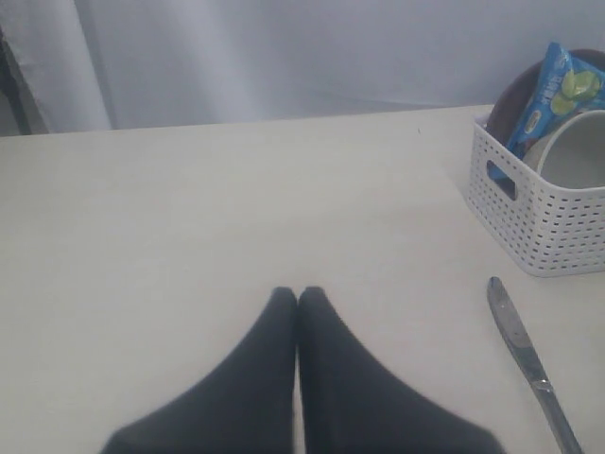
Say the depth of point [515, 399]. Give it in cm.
30.6

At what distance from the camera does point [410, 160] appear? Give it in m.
0.580

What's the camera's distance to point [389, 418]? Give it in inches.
2.3

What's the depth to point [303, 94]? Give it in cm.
96.9

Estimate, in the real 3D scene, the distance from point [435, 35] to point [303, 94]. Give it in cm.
28.0

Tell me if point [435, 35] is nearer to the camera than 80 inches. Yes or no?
Yes.

